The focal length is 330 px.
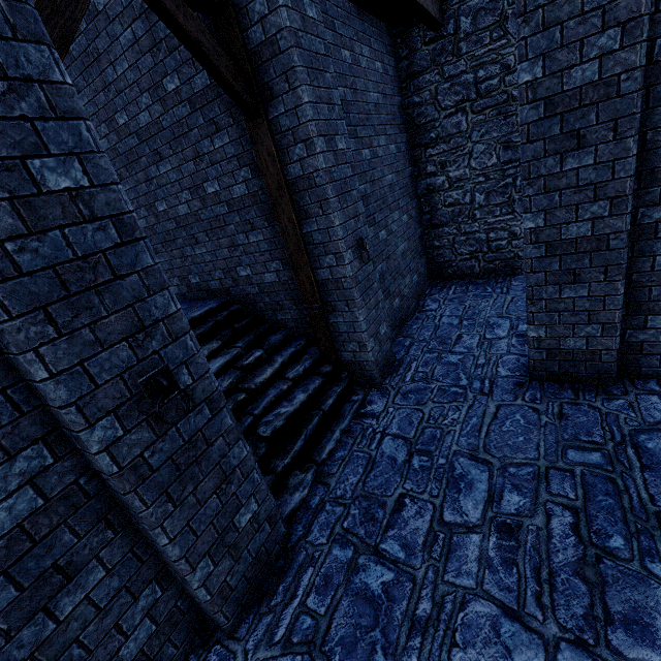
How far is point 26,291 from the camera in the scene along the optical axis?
1804mm

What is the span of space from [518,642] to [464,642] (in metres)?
0.39

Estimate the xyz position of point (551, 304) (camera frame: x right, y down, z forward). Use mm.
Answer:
(2856, -341, 4281)

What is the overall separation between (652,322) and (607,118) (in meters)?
2.46

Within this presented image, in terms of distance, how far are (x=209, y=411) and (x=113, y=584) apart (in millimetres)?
1353

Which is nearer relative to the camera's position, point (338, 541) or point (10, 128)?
point (10, 128)

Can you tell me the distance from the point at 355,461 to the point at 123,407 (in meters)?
3.07

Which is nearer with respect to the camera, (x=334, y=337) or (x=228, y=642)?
(x=228, y=642)

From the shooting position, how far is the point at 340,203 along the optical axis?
15.3 feet

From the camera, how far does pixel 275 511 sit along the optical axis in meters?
3.45

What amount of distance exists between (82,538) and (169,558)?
2.07ft

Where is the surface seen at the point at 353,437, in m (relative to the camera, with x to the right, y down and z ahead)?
(0.34, 1.57, 4.84)

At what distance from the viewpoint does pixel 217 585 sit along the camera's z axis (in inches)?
111

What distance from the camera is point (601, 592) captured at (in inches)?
102

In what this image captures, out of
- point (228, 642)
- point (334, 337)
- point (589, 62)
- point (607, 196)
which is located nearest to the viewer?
point (228, 642)

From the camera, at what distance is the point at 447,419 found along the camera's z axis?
4.65m

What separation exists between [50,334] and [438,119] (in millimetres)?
8695

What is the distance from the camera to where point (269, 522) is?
11.1 feet

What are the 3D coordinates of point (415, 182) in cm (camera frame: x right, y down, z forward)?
(220, -382, 852)

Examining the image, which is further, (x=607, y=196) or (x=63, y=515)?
(x=607, y=196)

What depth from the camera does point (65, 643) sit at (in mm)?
2174

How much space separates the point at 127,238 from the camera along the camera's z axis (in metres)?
2.25

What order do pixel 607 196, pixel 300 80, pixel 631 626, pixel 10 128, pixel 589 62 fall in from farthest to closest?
pixel 300 80 > pixel 607 196 > pixel 589 62 > pixel 631 626 > pixel 10 128
